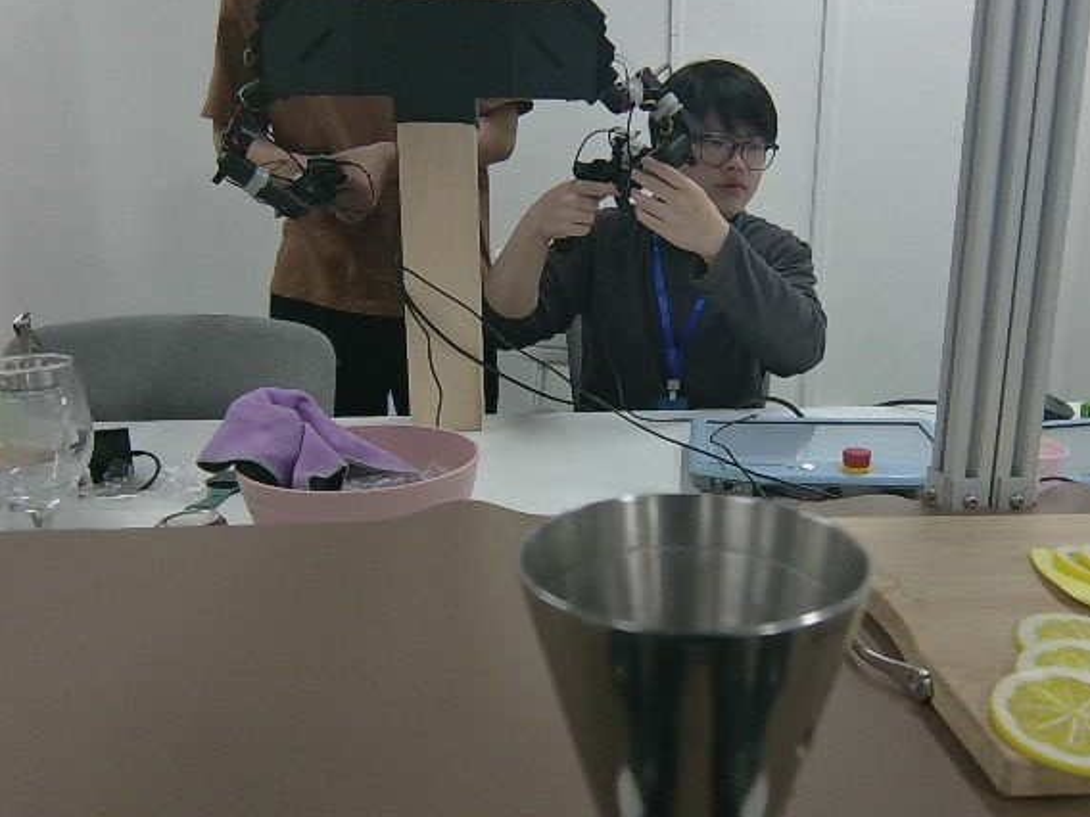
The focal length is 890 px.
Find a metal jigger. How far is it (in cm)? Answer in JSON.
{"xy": [709, 591], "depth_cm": 17.5}
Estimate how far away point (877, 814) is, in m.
0.313
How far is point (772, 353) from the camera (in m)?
1.276
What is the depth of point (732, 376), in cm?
143.3
